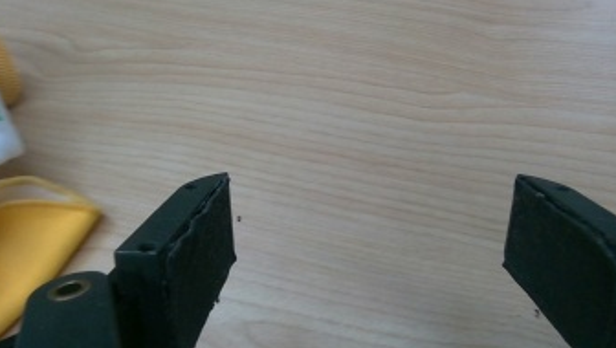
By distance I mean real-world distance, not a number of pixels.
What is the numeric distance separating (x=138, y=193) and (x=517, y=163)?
0.16 metres

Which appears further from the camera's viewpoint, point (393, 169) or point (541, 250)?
point (393, 169)

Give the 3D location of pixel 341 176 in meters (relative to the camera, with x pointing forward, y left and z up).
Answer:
(0.167, -0.015, -0.001)

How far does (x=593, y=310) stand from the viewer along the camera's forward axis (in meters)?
0.07

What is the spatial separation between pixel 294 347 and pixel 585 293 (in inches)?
3.52

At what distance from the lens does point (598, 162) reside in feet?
0.50

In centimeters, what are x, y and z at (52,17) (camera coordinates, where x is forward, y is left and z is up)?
(28.1, 17.3, 10.7)

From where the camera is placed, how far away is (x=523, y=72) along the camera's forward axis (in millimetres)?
190

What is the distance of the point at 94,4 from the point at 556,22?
0.30 m

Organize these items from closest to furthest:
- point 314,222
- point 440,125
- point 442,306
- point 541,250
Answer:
point 541,250
point 442,306
point 314,222
point 440,125

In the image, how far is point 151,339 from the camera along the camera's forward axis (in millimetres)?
68

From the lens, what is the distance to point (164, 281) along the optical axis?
66 mm

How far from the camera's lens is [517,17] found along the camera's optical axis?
216mm

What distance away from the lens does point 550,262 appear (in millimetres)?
76

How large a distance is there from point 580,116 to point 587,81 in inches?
0.99

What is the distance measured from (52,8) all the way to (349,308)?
0.971ft

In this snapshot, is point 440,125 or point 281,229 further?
point 440,125

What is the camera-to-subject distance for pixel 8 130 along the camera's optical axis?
0.541 ft

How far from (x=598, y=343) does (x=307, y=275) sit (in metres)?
0.09

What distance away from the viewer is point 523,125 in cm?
17.0

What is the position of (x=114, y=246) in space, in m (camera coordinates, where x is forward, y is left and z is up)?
(0.163, 0.076, -0.029)

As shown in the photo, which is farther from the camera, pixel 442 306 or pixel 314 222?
pixel 314 222

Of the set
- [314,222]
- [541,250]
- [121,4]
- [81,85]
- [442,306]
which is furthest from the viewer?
[121,4]
